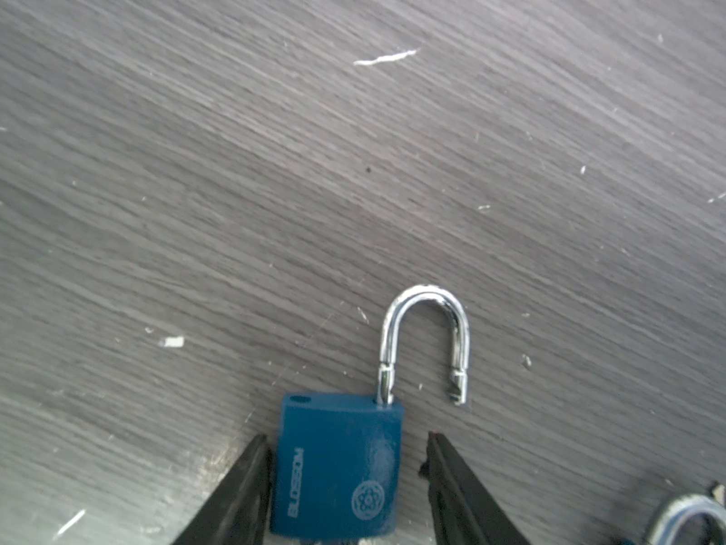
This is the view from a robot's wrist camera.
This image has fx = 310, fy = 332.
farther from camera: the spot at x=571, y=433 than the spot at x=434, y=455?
yes
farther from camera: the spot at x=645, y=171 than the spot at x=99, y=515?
yes
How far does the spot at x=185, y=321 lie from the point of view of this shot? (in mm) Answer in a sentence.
The camera's distance to the spot at x=185, y=321 comes out to 96 mm.
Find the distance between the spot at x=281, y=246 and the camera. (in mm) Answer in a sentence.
In camera coordinates, the spot at x=281, y=246 has a depth of 102 mm.
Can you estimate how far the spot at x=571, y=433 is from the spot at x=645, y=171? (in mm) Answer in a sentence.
Taking depth into account, the spot at x=645, y=171 and the spot at x=571, y=433 are 98 mm apart.
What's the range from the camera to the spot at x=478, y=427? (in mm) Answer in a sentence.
The spot at x=478, y=427 sits 107 mm from the camera.
